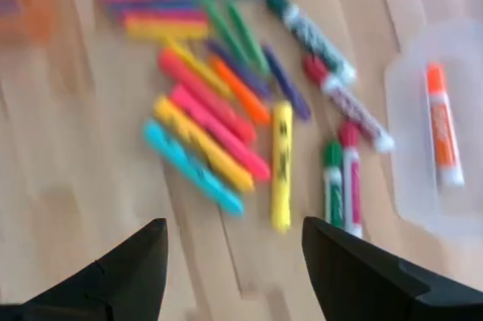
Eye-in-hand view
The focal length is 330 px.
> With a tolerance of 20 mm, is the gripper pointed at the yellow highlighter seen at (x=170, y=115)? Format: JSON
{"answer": false}
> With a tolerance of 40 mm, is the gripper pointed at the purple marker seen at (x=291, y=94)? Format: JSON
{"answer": false}
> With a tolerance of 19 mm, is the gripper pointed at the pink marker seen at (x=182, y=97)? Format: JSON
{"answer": false}
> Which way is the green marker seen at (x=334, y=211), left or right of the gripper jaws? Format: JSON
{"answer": "right"}
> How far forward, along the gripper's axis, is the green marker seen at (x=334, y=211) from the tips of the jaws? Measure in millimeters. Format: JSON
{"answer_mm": 190}
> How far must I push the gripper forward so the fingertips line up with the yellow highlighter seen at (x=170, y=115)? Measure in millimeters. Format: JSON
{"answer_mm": 213}
